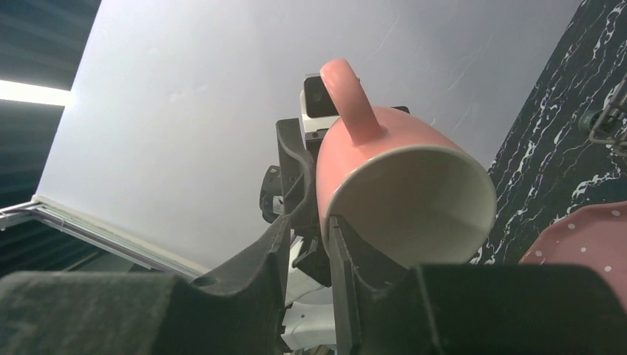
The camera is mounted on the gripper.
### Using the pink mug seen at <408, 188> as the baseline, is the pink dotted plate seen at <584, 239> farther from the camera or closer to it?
Farther.

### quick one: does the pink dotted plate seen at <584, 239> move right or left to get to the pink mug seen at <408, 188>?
Left.

